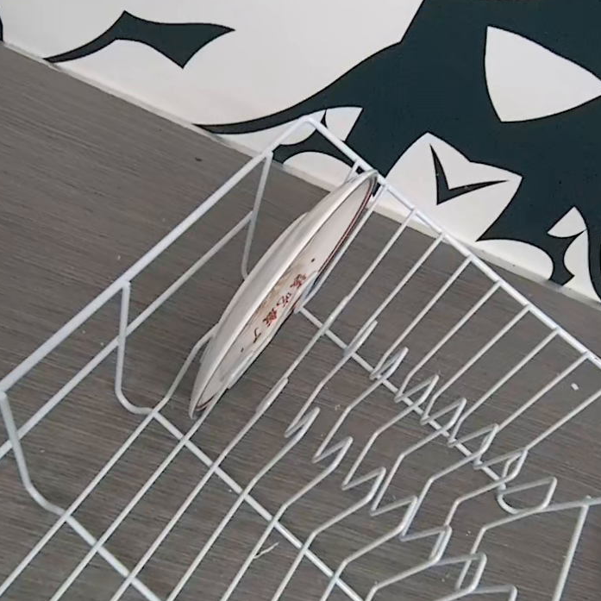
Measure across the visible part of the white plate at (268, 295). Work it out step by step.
Real span ≈ 14.1 cm
Opposite edges: (191, 390), (369, 173)
Span in pixels = sqrt((369 - 191)^2 + (390 - 173)^2) = 281 px
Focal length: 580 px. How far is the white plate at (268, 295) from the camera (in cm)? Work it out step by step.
Depth = focal length * real span / span in pixels = 580 * 14.1 / 281 = 29.1 cm
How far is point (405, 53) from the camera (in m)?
0.495
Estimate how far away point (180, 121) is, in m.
0.577
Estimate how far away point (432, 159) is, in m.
0.571
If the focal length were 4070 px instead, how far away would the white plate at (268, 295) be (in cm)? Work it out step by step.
Depth = focal length * real span / span in pixels = 4070 * 14.1 / 281 = 204.2 cm
